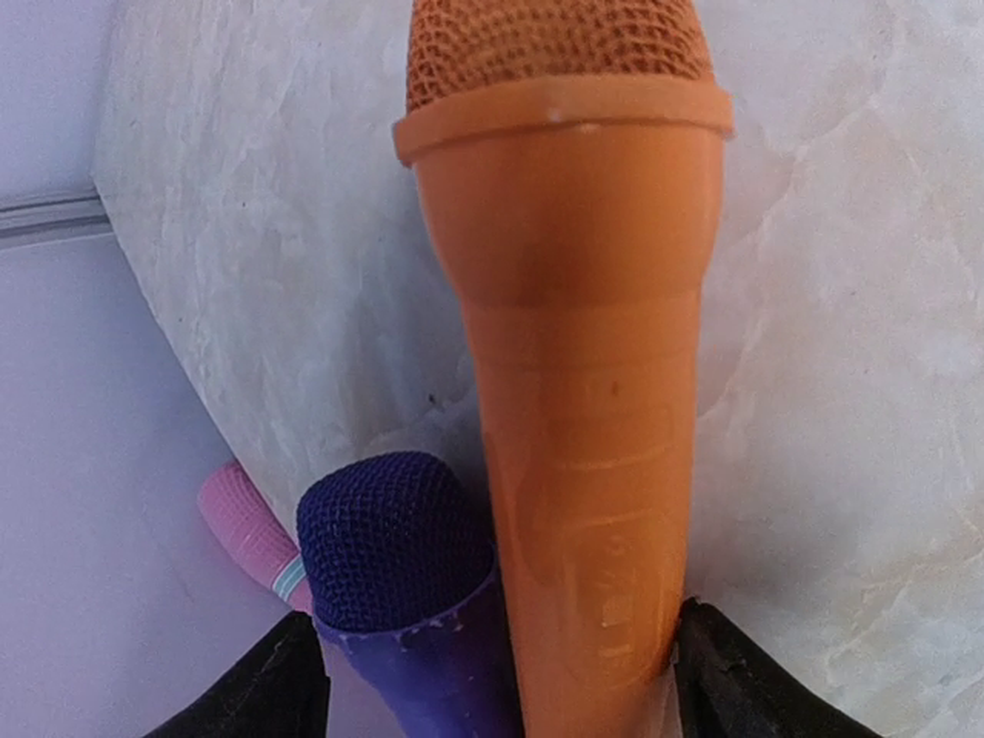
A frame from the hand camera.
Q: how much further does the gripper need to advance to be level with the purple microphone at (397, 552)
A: 0.020 m along the approach axis.
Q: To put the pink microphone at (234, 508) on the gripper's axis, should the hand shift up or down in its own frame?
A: The gripper should go down.
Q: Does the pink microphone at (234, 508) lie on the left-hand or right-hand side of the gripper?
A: The pink microphone at (234, 508)? left.
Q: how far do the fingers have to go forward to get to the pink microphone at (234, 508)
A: That'd be 0.116 m.
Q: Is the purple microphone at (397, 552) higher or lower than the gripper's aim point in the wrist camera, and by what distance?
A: Target offset 0.003 m up.
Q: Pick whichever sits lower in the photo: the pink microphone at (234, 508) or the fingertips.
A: In the photo, the fingertips appear lower than the pink microphone at (234, 508).
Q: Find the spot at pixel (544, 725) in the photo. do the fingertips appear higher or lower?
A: In the photo, the fingertips appear higher than the spot at pixel (544, 725).
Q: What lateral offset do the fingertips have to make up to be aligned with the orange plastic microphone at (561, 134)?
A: About 0.007 m right, I think.
